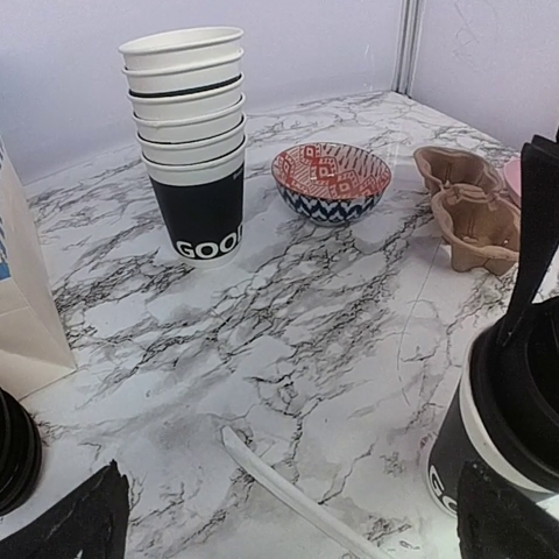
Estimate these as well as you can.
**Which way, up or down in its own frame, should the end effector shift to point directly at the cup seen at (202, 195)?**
up

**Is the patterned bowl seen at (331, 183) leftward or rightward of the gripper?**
right

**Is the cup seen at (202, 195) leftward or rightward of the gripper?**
left

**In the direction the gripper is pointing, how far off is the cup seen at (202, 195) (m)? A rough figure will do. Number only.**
0.23

